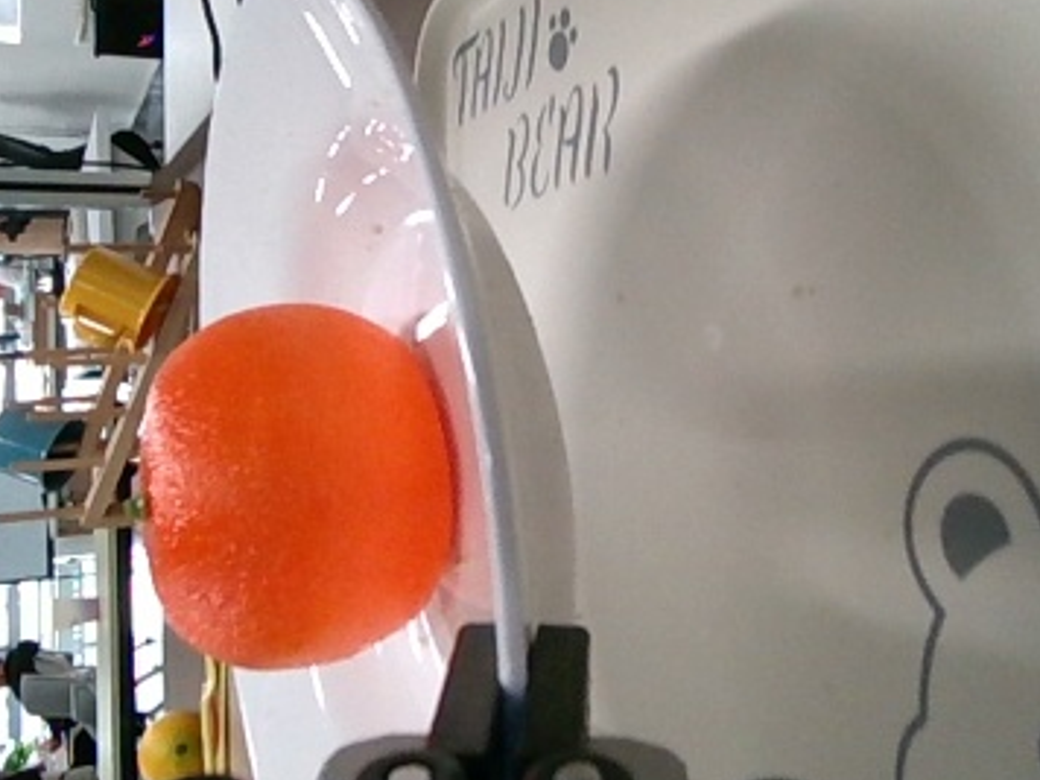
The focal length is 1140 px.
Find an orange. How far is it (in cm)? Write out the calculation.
Location: (293, 433)
Opposite edges: (291, 304), (304, 663)
Size in the image = √((304 - 291)² + (663 - 304)²) = 359 px
Real size ≈ 6.4 cm
Distance from the camera = focal length × real size / size in the image = 1140 × 6.4 / 359 = 20.3 cm
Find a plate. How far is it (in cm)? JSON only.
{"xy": [334, 208], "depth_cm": 24.0}
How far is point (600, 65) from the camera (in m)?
0.323
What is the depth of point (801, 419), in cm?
24.3
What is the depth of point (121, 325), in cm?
91.4
